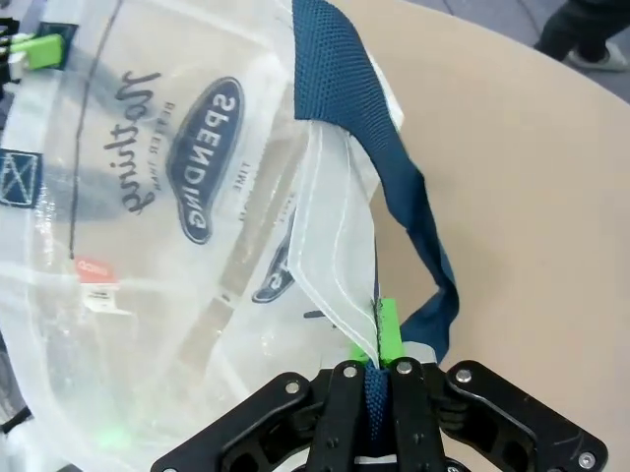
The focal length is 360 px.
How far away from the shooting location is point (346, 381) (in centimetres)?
9.7

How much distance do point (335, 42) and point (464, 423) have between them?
0.410ft

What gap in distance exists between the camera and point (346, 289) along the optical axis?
12.1cm

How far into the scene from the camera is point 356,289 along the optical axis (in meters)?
0.123

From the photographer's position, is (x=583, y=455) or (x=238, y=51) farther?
(x=238, y=51)

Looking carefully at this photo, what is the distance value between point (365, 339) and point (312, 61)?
9.3cm

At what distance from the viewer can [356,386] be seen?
94mm

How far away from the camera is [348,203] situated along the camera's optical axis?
0.125 m

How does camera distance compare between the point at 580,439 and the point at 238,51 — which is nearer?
the point at 580,439

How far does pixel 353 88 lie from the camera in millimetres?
115

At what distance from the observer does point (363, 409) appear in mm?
91

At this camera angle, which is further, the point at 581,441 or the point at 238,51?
the point at 238,51

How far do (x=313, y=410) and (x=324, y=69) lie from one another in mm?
104

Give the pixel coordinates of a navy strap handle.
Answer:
(394, 188)

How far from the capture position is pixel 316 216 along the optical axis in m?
0.122

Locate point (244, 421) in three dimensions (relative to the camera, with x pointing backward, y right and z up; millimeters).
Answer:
(-82, -18, -46)

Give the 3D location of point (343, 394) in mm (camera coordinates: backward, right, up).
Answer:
(-91, 7, -41)

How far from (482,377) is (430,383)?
1.6 cm
